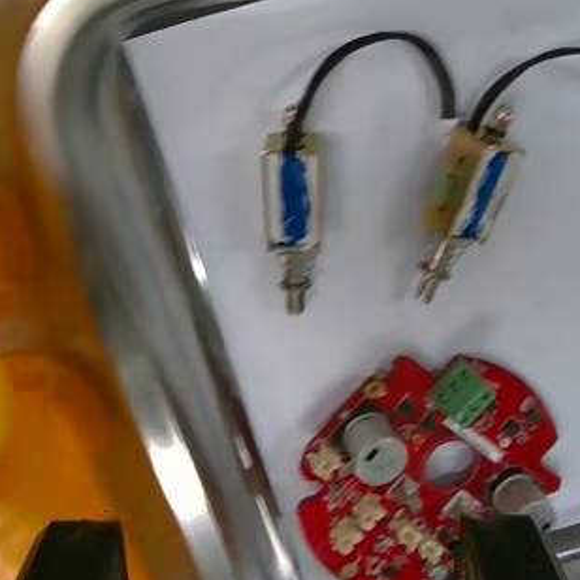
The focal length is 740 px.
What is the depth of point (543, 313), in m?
0.234
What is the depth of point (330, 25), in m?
0.191
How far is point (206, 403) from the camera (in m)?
0.218
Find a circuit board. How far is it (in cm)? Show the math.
Location: (394, 481)
Edge pixels: (317, 554), (524, 382)
Span in the image = √((524 − 317)² + (554 − 382)²) = 269 px
Physical span ≈ 8.8 cm
Depth = focal length × physical span / span in the image = 740 × 8.8 / 269 = 24.2 cm
